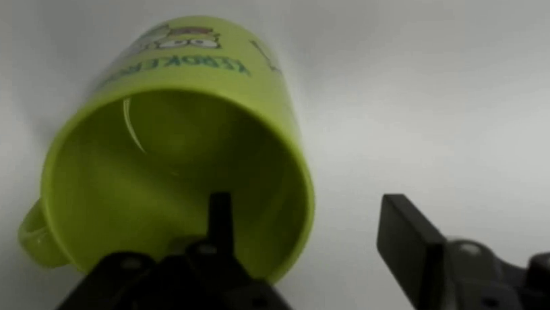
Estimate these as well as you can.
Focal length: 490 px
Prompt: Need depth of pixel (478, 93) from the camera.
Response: about 10 inches

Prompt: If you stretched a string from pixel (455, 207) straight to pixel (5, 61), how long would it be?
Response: about 9 inches

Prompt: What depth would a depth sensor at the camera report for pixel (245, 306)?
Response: about 4 inches

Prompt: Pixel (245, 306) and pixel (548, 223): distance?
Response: about 10 inches

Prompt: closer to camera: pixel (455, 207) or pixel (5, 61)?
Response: pixel (5, 61)

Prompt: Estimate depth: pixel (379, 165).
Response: about 10 inches

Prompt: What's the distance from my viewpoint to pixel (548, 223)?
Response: about 11 inches

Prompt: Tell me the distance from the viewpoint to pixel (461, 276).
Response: about 4 inches

